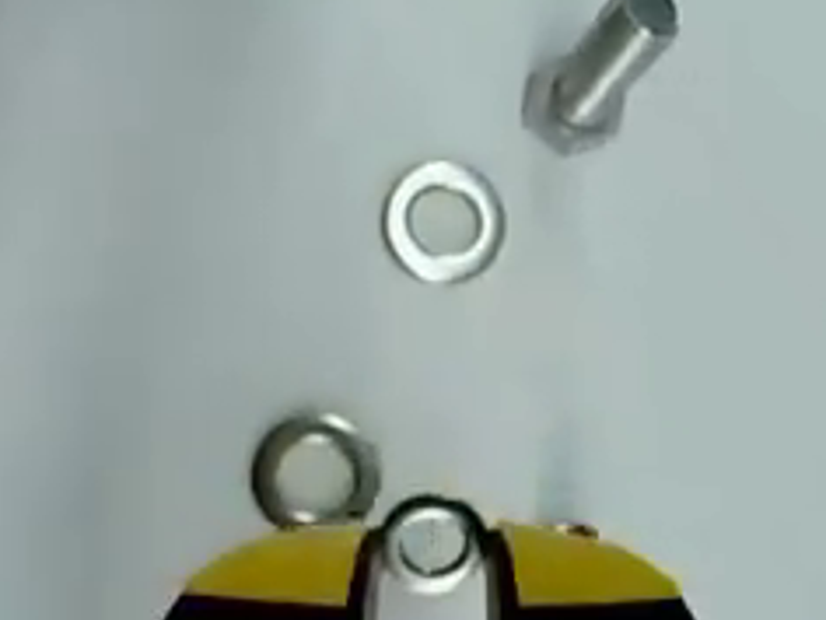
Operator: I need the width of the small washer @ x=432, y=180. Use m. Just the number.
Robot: 0.034
